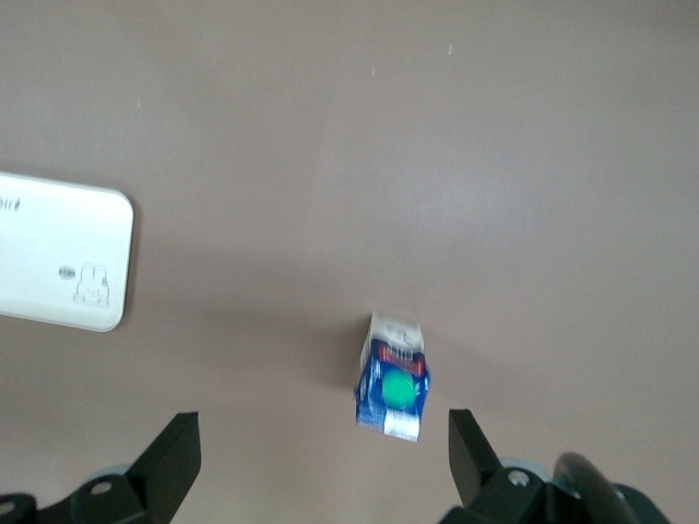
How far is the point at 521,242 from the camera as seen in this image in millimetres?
623

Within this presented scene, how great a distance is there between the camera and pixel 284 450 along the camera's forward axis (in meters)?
0.677

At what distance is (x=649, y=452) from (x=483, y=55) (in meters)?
0.649

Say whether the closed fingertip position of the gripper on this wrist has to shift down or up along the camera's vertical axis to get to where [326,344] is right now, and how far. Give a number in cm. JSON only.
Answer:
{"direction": "down", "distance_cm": 6.5}

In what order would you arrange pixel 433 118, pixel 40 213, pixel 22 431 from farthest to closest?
pixel 22 431 → pixel 40 213 → pixel 433 118

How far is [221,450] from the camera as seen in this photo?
2.243ft

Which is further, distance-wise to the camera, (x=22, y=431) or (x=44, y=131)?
(x=22, y=431)

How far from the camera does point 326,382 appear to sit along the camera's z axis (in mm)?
662

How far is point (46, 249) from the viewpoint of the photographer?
65.9 cm

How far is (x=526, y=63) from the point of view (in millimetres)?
597

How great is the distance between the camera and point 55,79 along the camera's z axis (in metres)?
0.638

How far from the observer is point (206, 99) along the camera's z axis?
62.9 cm

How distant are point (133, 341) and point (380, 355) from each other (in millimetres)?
440

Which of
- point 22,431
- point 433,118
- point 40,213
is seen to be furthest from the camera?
point 22,431

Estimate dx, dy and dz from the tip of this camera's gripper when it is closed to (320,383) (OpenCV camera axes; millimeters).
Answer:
(-39, 129, 499)

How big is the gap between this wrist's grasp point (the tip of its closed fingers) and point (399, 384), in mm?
261

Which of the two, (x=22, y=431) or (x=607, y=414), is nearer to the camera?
(x=607, y=414)

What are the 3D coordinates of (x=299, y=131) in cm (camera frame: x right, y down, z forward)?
(-7.8, -19.6, 62.6)

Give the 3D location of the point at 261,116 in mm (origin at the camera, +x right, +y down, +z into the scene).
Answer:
(-135, -220, 627)

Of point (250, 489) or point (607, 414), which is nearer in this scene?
point (607, 414)

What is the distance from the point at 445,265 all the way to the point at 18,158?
682 mm

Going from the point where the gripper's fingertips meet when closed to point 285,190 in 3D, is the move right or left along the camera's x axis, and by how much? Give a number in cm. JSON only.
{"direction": "left", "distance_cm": 8.9}

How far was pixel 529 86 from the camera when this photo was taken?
60.0 centimetres

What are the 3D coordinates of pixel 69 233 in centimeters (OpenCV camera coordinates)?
(-44.2, -4.8, 65.4)

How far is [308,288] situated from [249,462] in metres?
0.304

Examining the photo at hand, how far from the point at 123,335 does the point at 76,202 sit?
220 mm

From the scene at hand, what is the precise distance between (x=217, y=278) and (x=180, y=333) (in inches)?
4.27
